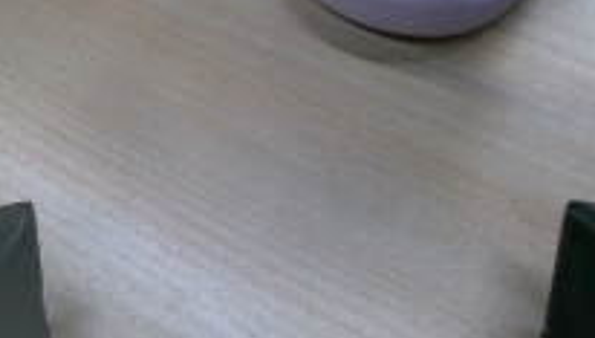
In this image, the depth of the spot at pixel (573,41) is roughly 13.8 cm.
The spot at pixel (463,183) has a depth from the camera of 11.9 cm.
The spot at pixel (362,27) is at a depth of 13.7 cm.
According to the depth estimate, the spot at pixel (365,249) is 11.1 cm from the camera.
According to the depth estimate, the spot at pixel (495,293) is 10.8 cm from the camera.
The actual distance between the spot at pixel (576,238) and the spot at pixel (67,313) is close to 7.8 cm.
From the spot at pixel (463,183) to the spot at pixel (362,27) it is 4.1 cm.
